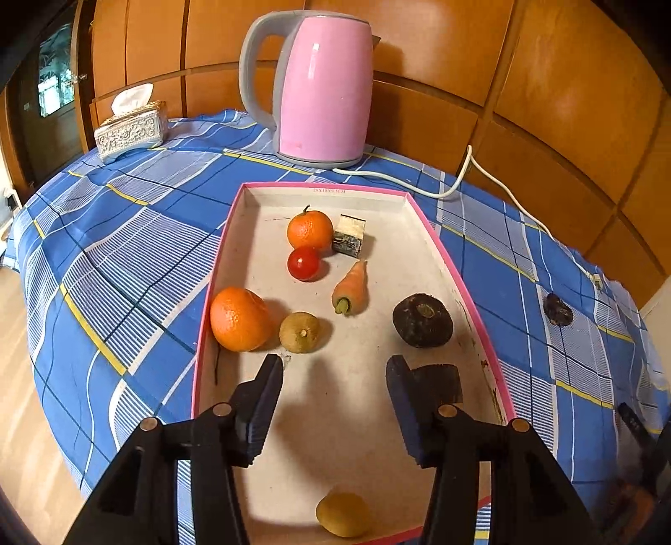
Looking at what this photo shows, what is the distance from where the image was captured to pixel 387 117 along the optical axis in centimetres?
40.9

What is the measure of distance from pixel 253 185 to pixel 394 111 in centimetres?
34.4

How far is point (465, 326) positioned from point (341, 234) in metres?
0.12

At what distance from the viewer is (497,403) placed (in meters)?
0.14

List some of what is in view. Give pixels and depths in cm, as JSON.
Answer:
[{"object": "tray", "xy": [456, 281], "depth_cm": 19.4}]

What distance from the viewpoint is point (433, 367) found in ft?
0.45

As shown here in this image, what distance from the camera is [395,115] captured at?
1.315ft

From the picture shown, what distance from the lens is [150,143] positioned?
386 mm

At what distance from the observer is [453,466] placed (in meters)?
0.05

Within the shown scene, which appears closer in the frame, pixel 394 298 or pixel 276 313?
pixel 276 313

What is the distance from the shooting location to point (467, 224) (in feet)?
1.05

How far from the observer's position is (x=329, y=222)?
20.8cm

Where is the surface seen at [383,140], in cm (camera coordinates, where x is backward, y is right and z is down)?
(-44.7, 9.9, -30.3)

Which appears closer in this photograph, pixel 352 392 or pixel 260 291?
pixel 352 392

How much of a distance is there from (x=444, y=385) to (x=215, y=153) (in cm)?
44.7

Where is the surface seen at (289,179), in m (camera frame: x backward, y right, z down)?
(-0.313, -0.058, -0.148)

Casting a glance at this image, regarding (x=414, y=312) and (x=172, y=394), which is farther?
(x=414, y=312)
